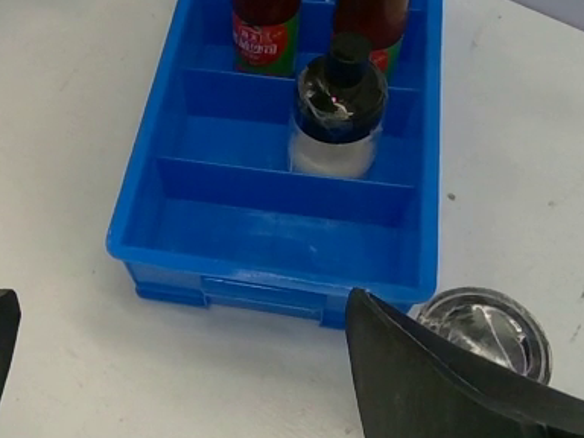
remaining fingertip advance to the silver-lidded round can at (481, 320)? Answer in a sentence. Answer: The remaining forward travel before the fingers are even with the silver-lidded round can at (481, 320) is 6.6 cm.
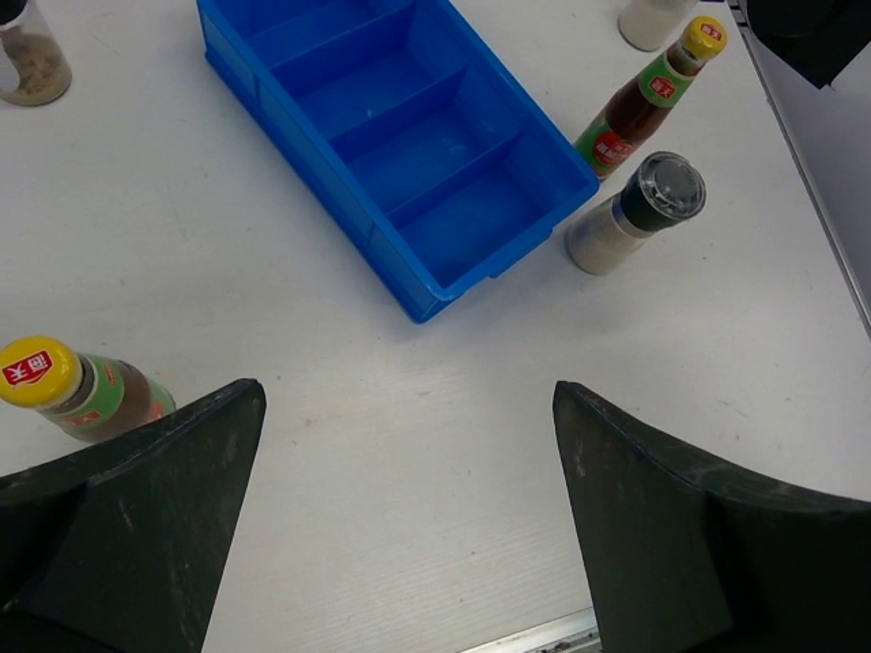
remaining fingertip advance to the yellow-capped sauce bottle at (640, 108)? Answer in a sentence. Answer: The remaining forward travel before the fingers are even with the yellow-capped sauce bottle at (640, 108) is 37.3 cm.
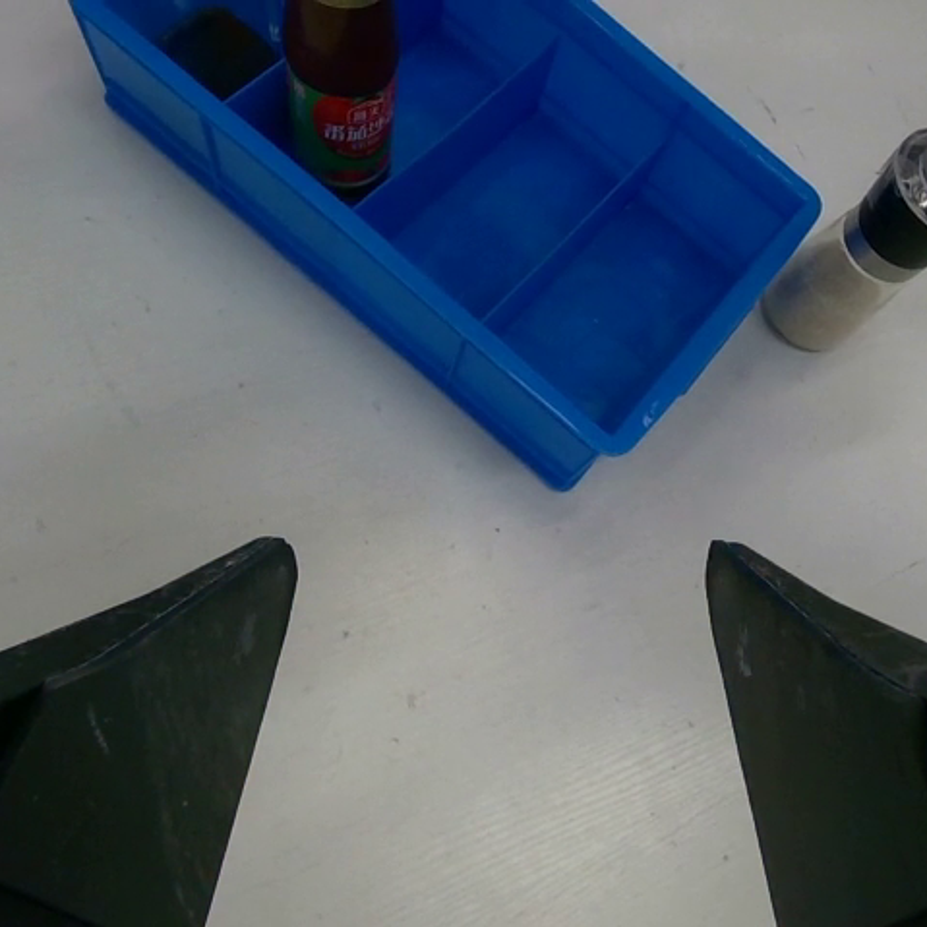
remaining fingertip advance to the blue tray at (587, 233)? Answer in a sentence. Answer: The remaining forward travel before the fingers are even with the blue tray at (587, 233) is 29.1 cm.
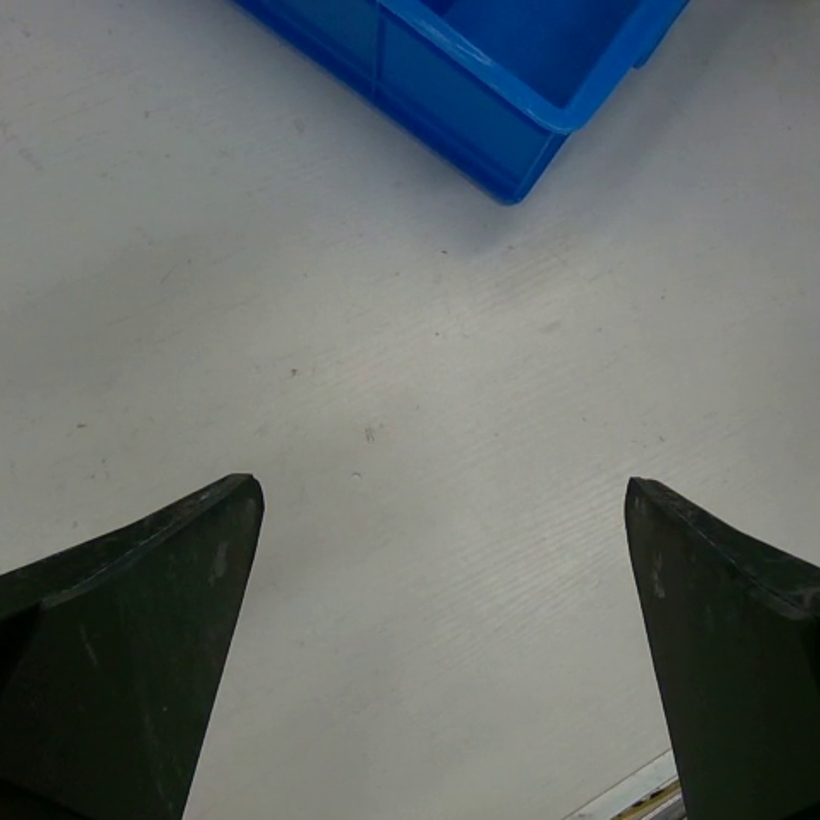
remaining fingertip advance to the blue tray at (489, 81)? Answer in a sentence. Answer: The remaining forward travel before the fingers are even with the blue tray at (489, 81) is 17.2 cm.
